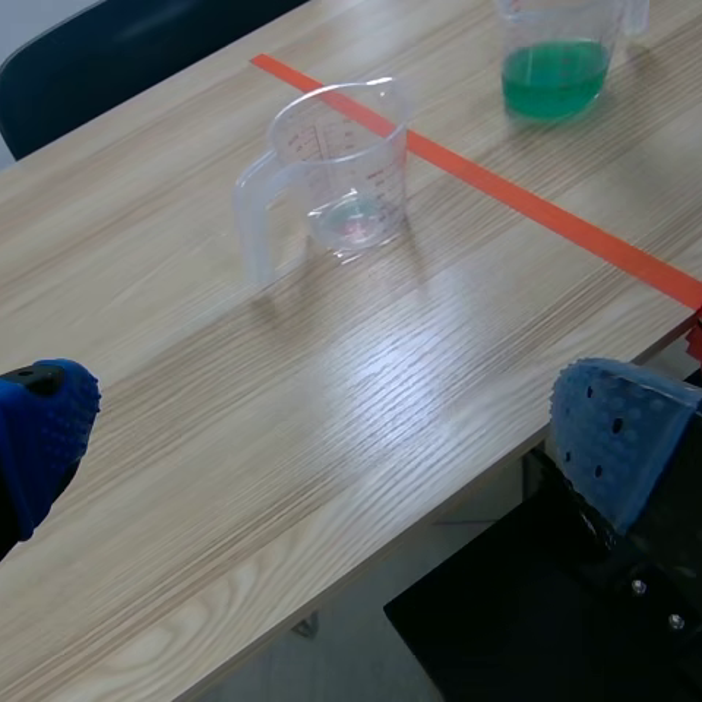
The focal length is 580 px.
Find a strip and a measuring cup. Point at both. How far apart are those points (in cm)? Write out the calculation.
Strip: pixel (620, 255), depth ≈ 35.3 cm
Measuring cup: pixel (341, 168), depth ≈ 34.7 cm
Gap in the image plane ≈ 18.1 cm
Depth gap = 35.3 − 34.7 = 0.6 cm
Distance = √(gap in the image plane² + depth gap²) = √(18.1² + 0.6²) = 18.1 cm
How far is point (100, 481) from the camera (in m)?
0.352
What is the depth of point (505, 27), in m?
0.426
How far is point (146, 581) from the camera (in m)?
0.306
